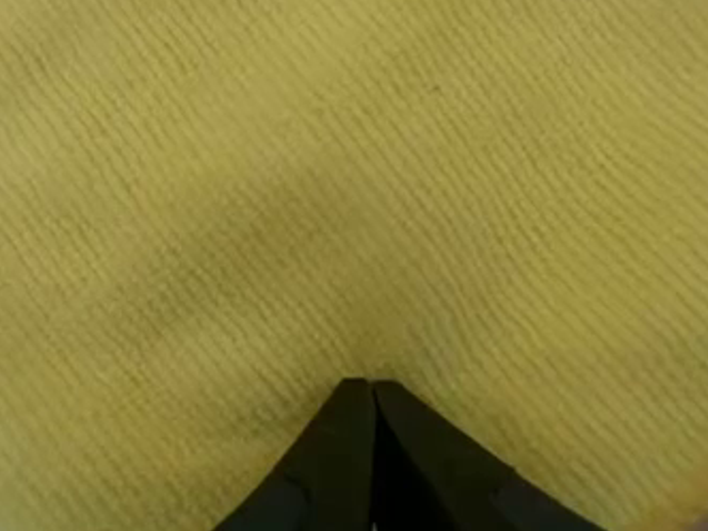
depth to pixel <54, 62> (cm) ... 11.0
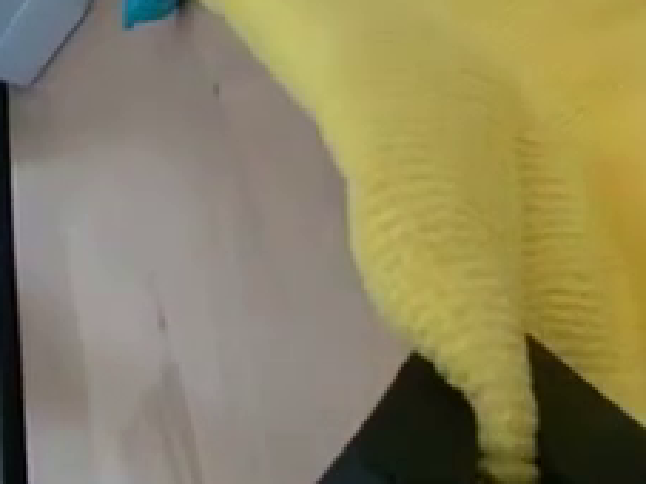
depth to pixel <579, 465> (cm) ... 6.9
